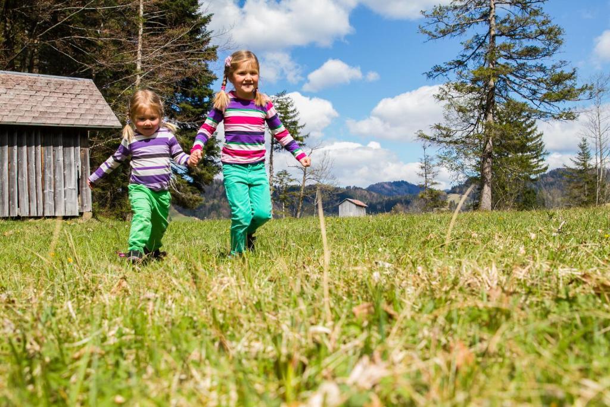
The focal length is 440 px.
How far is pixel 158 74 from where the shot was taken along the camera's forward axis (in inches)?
872

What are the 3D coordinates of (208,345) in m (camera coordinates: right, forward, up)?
(-0.35, 1.58, -0.51)

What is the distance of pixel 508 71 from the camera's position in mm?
23359

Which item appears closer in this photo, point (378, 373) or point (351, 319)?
point (378, 373)

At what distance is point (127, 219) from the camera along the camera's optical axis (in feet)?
86.8

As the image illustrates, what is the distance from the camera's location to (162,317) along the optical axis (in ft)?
6.55

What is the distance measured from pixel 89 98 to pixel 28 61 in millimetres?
8844

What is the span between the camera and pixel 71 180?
16266 mm

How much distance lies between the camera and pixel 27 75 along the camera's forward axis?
17.0 meters

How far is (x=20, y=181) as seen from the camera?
15.6 meters

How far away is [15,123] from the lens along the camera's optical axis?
573 inches

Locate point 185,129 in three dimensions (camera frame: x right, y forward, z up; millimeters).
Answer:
(-8845, 32406, 5514)

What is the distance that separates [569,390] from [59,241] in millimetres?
6773

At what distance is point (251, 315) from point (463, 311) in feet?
2.94

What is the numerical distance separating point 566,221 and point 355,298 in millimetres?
4985

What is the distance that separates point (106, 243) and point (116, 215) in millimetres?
20850

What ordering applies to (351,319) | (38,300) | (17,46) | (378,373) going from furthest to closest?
1. (17,46)
2. (38,300)
3. (351,319)
4. (378,373)

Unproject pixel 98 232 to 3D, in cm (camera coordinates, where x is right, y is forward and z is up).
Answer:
(-401, 850, -56)

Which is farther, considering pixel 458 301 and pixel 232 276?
pixel 232 276

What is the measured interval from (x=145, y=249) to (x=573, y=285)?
13.7 ft

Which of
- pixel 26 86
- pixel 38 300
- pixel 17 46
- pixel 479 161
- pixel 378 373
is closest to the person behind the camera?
pixel 378 373

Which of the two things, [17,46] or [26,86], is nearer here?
[26,86]

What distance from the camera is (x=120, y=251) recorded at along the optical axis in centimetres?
536
